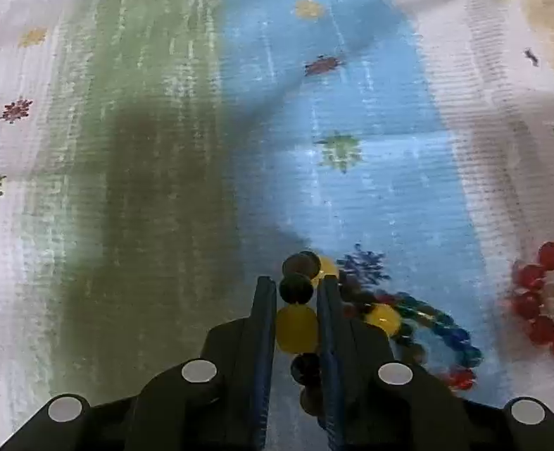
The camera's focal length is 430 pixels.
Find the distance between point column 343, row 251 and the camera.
Approximately 0.189 metres.
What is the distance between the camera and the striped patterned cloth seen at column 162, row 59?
It's 0.233 metres away.
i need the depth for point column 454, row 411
About 0.068 metres from the camera.
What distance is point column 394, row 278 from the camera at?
It's roughly 0.184 metres from the lens.
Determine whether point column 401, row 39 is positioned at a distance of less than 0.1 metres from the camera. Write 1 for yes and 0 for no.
0
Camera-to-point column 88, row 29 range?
Roughly 0.245 metres from the viewpoint.
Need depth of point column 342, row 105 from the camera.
Looks like 0.217 metres.
